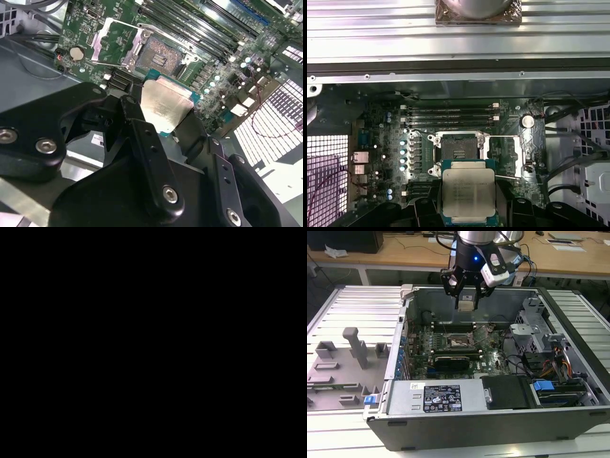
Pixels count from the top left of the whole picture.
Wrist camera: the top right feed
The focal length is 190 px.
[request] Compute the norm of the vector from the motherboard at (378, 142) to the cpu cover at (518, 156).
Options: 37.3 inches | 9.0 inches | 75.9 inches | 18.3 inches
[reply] 9.0 inches
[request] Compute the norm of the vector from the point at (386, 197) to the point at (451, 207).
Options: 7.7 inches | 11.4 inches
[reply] 7.7 inches
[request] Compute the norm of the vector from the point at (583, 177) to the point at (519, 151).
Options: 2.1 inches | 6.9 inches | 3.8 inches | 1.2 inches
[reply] 3.8 inches
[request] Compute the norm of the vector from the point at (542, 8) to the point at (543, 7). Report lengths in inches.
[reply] 0.1 inches
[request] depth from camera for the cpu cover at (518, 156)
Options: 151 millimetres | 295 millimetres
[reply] 295 millimetres
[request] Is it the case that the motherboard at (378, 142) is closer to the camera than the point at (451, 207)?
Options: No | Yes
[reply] No
